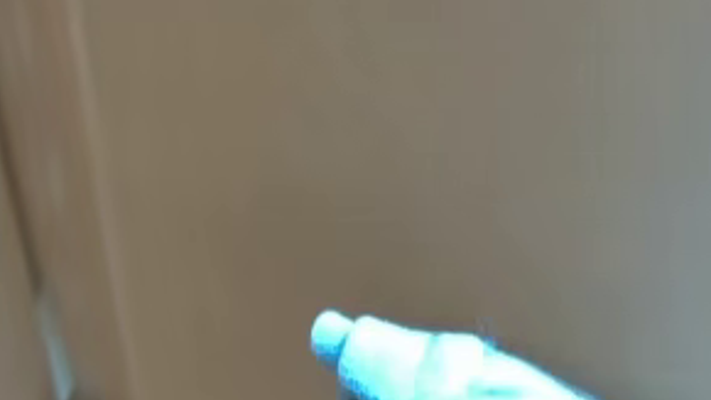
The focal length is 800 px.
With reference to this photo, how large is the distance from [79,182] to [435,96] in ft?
0.891

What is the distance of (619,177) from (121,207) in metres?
0.317

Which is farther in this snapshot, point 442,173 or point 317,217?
point 317,217

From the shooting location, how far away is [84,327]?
635 millimetres

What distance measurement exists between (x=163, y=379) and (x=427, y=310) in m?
0.260

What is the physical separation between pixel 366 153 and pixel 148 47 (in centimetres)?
13.1

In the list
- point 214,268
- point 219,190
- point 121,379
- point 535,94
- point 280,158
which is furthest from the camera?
point 121,379

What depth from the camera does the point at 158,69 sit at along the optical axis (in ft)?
1.423

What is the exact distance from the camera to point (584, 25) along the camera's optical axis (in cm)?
31.2

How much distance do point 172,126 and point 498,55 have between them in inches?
7.88

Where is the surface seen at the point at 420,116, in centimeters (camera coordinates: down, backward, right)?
(-3.9, -37.2, 3.1)

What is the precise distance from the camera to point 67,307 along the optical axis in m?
0.632

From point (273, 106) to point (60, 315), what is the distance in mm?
332

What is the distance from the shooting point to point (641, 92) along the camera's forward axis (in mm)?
319

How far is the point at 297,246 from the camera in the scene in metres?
0.463

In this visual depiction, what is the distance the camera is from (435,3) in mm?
335

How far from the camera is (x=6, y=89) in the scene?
0.514 meters

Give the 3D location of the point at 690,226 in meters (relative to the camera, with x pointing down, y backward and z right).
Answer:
(0.012, -0.347, 0.150)

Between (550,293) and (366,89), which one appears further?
(550,293)

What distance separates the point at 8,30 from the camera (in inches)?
18.82

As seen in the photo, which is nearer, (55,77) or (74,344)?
(55,77)

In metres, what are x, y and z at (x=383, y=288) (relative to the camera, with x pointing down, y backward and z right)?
(0.049, -0.451, 0.017)

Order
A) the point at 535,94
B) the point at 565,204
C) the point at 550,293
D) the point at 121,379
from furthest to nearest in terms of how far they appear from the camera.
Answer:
the point at 121,379
the point at 550,293
the point at 565,204
the point at 535,94
